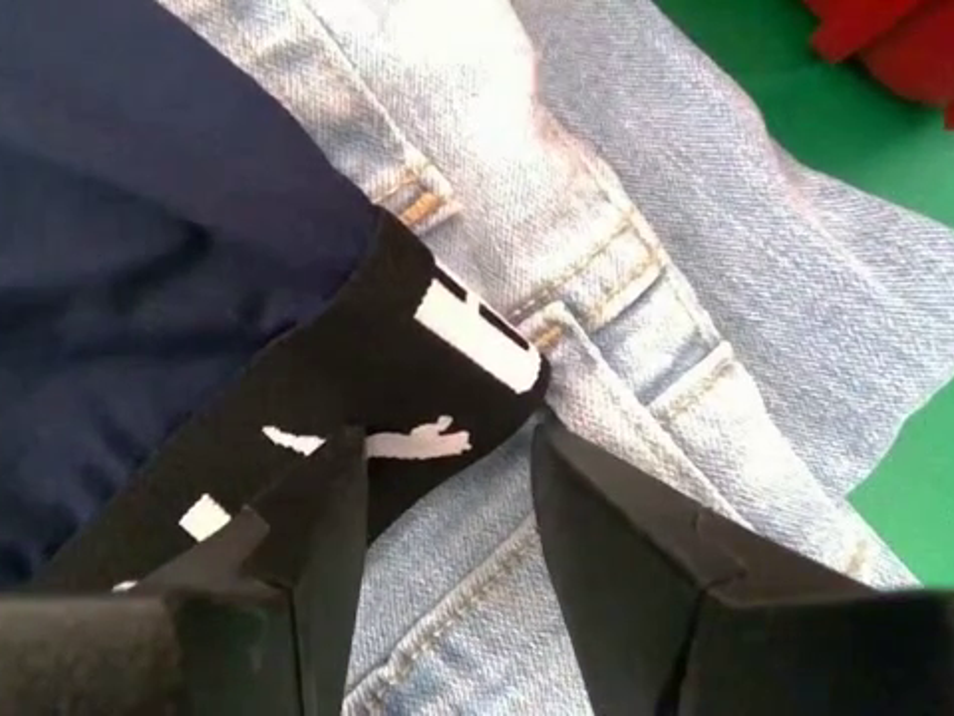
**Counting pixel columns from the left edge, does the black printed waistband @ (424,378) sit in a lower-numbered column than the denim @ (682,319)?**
yes

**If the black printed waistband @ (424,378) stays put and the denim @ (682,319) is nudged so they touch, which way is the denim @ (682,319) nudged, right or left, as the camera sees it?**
left

